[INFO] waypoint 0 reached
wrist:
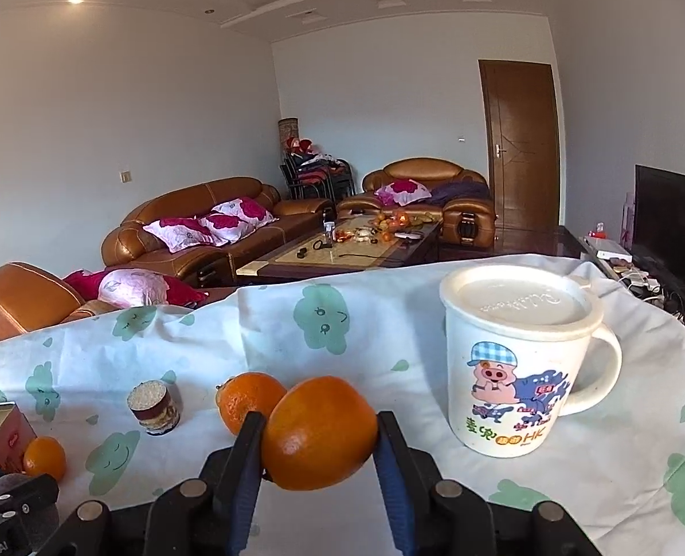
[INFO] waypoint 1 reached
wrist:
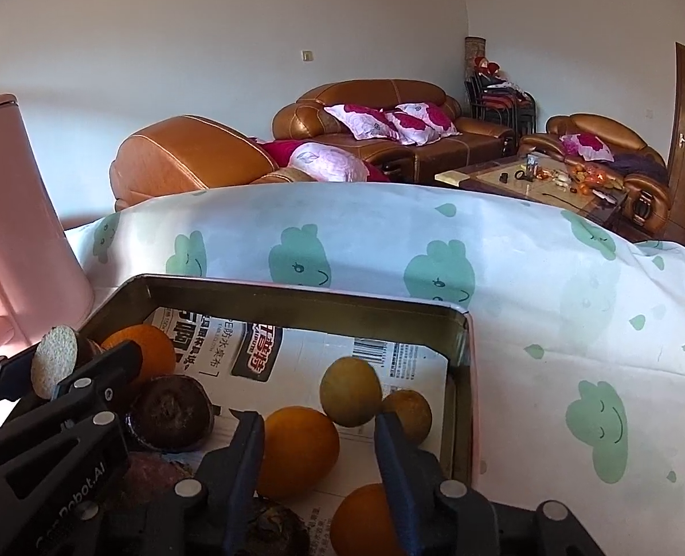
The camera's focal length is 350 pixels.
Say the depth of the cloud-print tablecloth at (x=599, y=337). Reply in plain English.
Somewhere near 0.187 metres.

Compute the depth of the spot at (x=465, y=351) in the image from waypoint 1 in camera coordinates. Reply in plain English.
Roughly 0.149 metres from the viewpoint.

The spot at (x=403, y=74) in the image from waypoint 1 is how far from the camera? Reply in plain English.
Around 3.051 metres.

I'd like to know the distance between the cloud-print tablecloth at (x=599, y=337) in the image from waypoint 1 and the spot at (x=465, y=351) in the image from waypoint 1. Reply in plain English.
About 0.123 metres apart.

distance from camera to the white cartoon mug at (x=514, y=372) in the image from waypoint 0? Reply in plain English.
It's about 0.155 metres away.

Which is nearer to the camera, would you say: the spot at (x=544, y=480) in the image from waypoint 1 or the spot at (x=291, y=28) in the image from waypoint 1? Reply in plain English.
Should be the spot at (x=544, y=480) in the image from waypoint 1.

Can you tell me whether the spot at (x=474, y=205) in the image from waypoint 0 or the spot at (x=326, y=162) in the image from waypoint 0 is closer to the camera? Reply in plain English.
It looks like the spot at (x=474, y=205) in the image from waypoint 0 is nearer.

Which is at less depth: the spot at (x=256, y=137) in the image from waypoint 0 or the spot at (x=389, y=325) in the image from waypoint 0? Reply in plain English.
The spot at (x=389, y=325) in the image from waypoint 0 is nearer the lens.

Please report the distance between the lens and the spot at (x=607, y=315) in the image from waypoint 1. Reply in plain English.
Close to 0.184 metres.

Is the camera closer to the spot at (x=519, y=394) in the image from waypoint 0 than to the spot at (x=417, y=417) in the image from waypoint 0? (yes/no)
Yes

